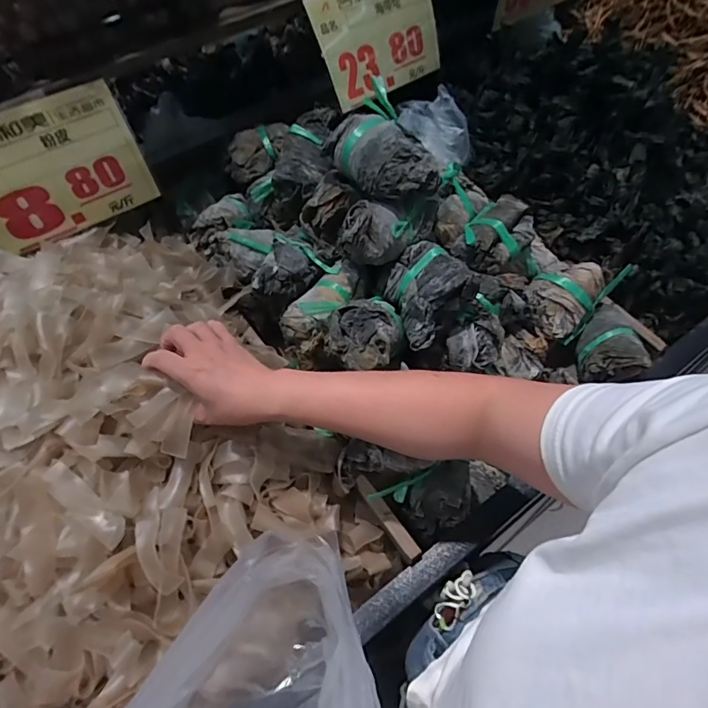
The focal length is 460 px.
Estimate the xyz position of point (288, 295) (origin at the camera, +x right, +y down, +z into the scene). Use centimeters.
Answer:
(-8.0, -7.2, 56.5)

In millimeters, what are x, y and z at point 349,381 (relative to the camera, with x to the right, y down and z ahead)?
(-4, 26, 430)

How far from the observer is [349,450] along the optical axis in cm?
48.9

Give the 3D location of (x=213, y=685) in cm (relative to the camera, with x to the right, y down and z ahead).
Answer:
(-12.7, 29.9, 41.7)

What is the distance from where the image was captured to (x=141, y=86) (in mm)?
836

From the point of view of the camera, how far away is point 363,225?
19.46 inches

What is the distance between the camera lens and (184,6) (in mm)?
543

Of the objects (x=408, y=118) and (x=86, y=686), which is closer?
(x=86, y=686)

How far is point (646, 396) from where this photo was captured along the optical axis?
0.253m

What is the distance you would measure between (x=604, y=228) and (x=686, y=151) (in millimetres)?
208

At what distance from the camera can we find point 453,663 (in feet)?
1.267

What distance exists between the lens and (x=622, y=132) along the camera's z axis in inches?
24.01

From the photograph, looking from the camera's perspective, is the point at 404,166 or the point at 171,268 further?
the point at 171,268

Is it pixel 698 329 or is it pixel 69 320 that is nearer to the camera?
pixel 69 320

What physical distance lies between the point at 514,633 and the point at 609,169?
0.609 meters

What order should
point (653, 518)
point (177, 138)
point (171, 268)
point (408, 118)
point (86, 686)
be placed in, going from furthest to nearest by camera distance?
point (177, 138)
point (408, 118)
point (171, 268)
point (86, 686)
point (653, 518)

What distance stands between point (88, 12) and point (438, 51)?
18.65 inches

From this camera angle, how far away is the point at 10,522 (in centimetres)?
41.9

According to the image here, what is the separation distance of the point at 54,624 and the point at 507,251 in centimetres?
58.1

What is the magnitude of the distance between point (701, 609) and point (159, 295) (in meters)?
0.560

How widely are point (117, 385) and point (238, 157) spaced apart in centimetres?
38.2

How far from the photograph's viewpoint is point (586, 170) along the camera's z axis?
0.625m

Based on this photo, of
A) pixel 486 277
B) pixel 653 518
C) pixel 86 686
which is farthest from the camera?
pixel 486 277
